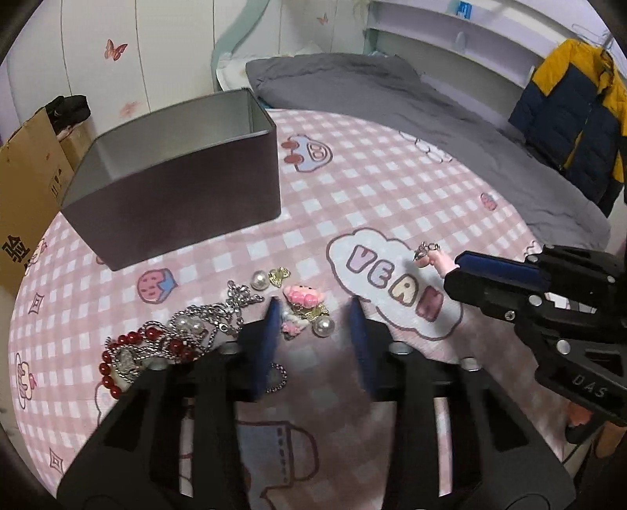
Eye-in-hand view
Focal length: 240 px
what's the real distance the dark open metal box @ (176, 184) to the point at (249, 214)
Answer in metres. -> 0.053 metres
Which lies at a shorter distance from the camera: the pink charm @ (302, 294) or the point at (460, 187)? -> the pink charm @ (302, 294)
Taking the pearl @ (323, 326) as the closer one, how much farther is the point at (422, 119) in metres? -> 0.631 metres
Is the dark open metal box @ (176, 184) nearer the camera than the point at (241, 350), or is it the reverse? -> the point at (241, 350)
